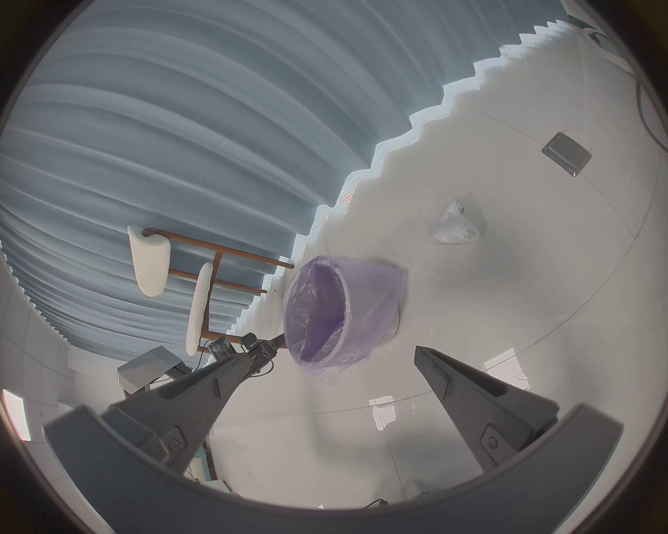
* **distance from camera to the point at (x=467, y=232):** 336 millimeters
* **camera depth of the point at (x=400, y=248):** 524 millimeters
* **range to the point at (x=254, y=272):** 1085 millimeters
* **the point at (x=326, y=103) z distance from camera:** 483 millimeters
* **estimated depth of the point at (x=311, y=364):** 327 millimeters
* **the point at (x=244, y=311) distance from lens:** 1311 millimeters
